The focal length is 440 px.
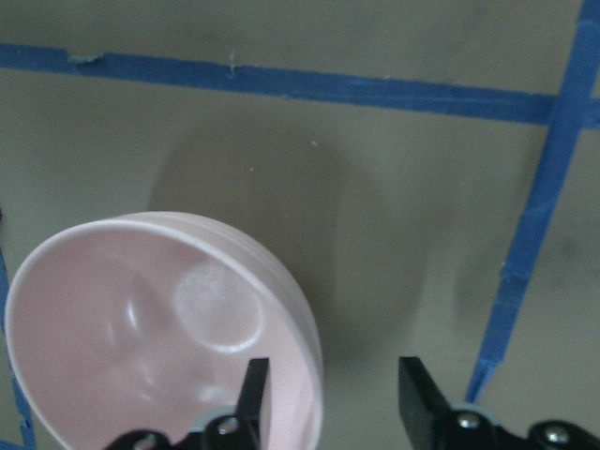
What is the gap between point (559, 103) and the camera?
14.3 cm

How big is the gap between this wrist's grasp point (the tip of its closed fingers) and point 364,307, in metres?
0.037

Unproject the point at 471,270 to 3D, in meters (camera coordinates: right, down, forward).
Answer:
(0.066, 0.017, 0.169)

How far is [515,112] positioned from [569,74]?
1.9 cm

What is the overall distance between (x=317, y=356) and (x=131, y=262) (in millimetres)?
92

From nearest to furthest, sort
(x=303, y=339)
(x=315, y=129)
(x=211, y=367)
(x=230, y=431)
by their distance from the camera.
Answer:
1. (x=230, y=431)
2. (x=303, y=339)
3. (x=315, y=129)
4. (x=211, y=367)

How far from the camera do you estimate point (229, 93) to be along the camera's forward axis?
0.167m

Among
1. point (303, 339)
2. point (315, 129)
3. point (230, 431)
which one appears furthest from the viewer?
point (315, 129)

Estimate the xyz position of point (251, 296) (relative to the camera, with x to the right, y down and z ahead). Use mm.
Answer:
(-22, 31, 194)

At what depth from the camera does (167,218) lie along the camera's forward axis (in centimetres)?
16.7

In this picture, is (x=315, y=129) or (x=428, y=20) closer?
(x=428, y=20)

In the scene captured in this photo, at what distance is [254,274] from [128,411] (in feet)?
0.351

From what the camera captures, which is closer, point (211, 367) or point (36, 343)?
point (36, 343)

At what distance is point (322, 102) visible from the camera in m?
0.160

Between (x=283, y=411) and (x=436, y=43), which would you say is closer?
(x=436, y=43)

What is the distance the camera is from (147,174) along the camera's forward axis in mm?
186

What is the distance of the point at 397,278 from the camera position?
177 millimetres

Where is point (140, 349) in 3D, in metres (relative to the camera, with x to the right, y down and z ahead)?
(-0.075, 0.057, 0.202)

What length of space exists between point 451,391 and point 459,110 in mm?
119

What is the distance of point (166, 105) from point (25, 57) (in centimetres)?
6.5

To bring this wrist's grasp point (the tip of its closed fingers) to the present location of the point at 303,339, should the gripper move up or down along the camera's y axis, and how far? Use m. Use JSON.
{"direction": "up", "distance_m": 0.021}

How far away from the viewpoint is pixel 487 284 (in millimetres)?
170

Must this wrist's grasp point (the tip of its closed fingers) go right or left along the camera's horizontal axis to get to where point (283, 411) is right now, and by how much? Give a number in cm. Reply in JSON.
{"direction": "left", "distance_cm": 1.9}

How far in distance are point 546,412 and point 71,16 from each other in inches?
9.93

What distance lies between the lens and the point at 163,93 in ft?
0.566

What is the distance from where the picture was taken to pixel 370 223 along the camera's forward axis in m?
0.172

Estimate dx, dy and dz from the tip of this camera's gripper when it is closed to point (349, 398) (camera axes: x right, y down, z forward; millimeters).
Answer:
(10, 23, 43)
